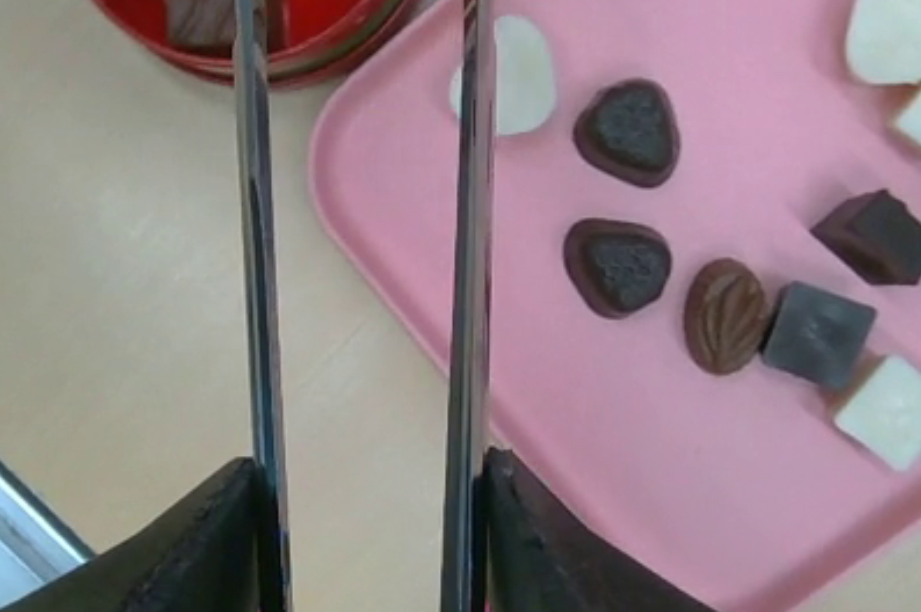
How wide should I open the fingers to get around the dark square at x=822, y=328 (m)? 0.027 m
how wide would u say the dark chocolate at x=625, y=135 is
[m] 0.030 m
What's the camera depth reading for the cream-white square at x=898, y=409 (m)? 0.270 m
